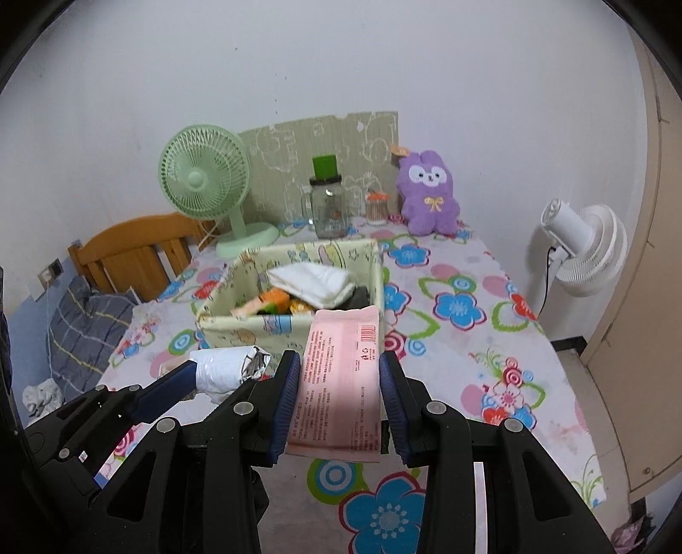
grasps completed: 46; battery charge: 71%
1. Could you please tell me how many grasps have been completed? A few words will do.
46 grasps
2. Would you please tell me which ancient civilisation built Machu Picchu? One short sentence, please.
Machu Picchu was built by the Inca.
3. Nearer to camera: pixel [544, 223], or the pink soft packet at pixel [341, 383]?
The pink soft packet at pixel [341, 383].
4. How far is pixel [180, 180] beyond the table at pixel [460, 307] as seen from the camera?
7.3 cm.
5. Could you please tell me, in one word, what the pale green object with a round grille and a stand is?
Fan
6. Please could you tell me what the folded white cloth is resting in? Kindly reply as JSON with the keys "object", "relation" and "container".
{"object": "folded white cloth", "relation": "in", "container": "fabric-lined basket"}
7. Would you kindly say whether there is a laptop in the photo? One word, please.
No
